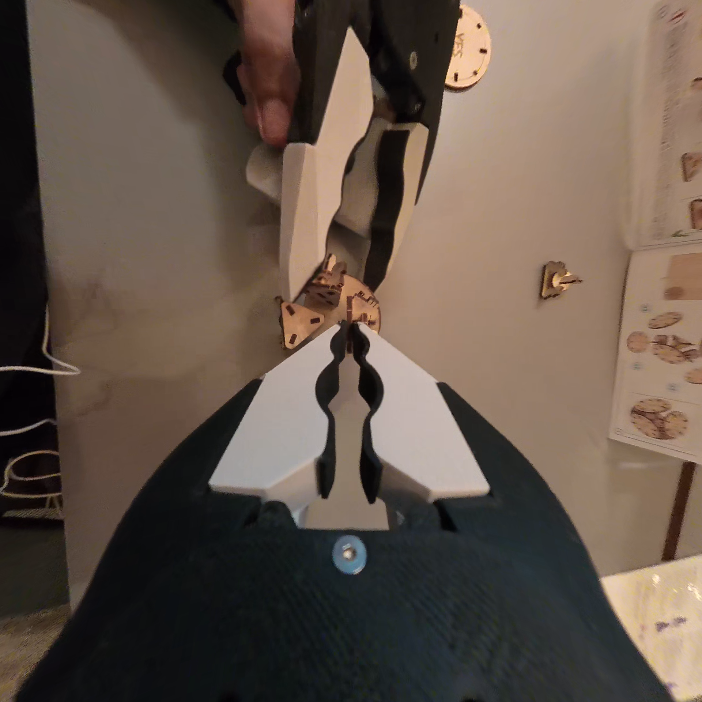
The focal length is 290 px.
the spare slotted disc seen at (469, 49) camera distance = 8.5 in
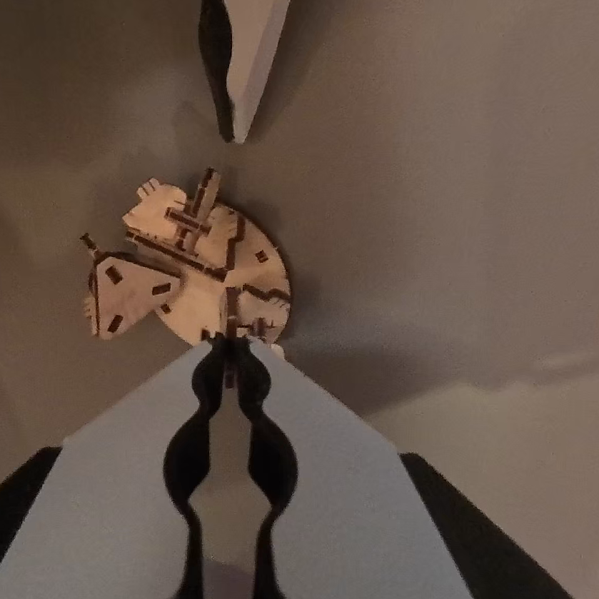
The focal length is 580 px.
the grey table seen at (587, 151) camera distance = 5.3 in
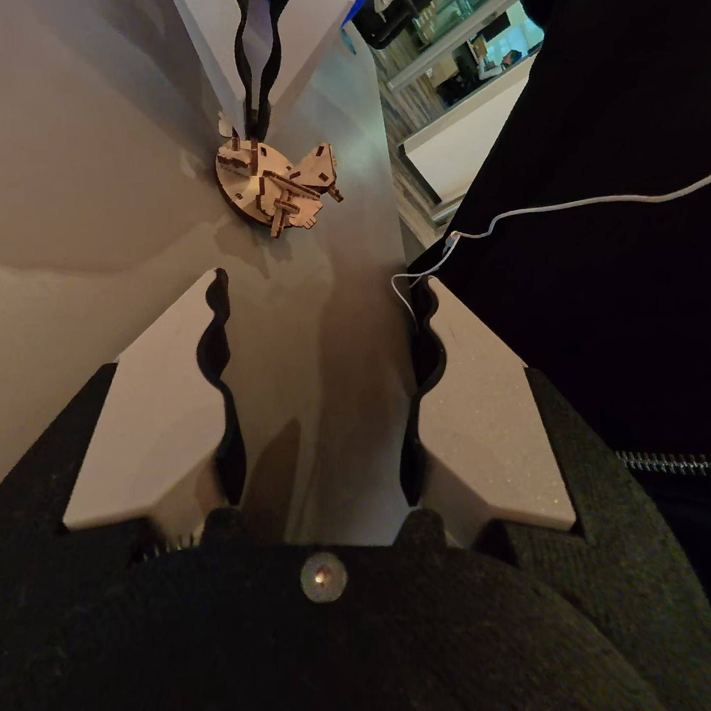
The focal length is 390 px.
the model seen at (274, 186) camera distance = 6.4 in
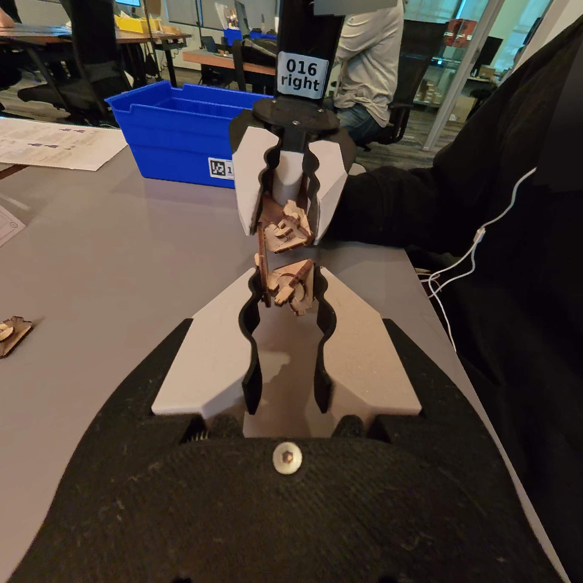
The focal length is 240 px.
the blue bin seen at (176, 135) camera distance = 13.6 in
